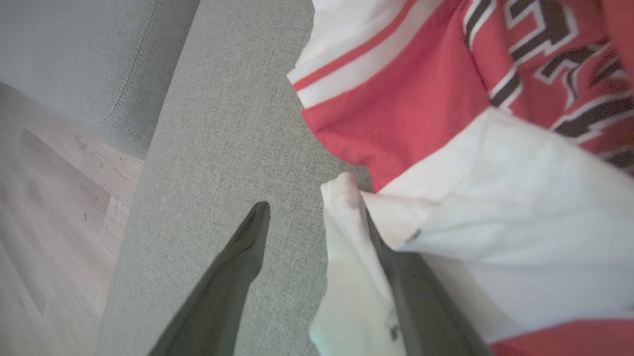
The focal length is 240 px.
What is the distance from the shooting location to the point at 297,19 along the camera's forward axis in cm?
15.2

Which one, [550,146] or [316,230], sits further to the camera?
[316,230]

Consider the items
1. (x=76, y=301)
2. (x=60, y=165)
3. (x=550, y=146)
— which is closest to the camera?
(x=550, y=146)

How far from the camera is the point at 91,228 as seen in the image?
92.9cm

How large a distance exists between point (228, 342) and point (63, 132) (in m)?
1.637

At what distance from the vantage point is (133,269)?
0.217m

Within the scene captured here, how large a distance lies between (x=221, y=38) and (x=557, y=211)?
22.7 centimetres

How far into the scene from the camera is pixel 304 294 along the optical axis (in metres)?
0.134

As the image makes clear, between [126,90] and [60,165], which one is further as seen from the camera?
[60,165]

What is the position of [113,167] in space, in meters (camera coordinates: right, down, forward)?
(-0.788, -0.082, 0.907)

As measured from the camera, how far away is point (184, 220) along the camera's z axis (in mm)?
182

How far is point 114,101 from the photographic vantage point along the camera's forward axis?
1.084ft

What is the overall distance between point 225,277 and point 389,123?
3.23 inches

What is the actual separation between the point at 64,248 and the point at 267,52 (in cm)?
142.2

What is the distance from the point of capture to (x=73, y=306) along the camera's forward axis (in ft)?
3.080

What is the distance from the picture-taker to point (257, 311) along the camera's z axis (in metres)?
0.146

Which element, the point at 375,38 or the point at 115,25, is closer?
the point at 375,38

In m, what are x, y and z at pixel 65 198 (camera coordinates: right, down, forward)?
(-1.143, 0.045, 1.041)

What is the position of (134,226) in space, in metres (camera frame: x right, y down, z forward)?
(-0.175, 0.036, 0.228)

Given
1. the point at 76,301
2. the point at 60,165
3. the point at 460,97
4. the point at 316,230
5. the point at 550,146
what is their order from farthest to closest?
the point at 60,165 → the point at 76,301 → the point at 316,230 → the point at 460,97 → the point at 550,146

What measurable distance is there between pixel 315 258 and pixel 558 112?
0.121m

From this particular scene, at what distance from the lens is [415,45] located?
93mm
